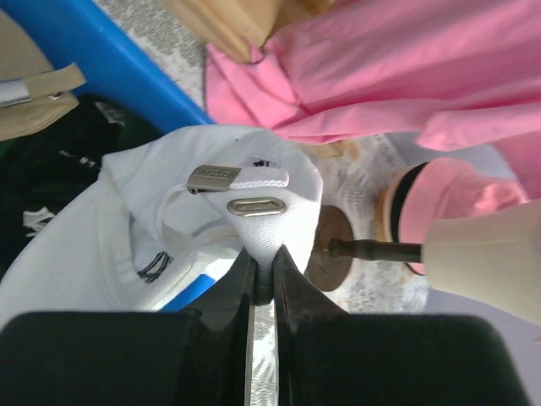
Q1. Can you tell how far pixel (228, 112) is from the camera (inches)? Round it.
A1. 18

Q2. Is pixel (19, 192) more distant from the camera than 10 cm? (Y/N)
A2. Y

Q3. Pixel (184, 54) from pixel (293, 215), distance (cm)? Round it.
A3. 38

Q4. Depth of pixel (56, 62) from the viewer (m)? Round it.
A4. 0.27

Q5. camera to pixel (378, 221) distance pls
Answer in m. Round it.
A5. 0.69

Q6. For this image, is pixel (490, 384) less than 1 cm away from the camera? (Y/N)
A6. N

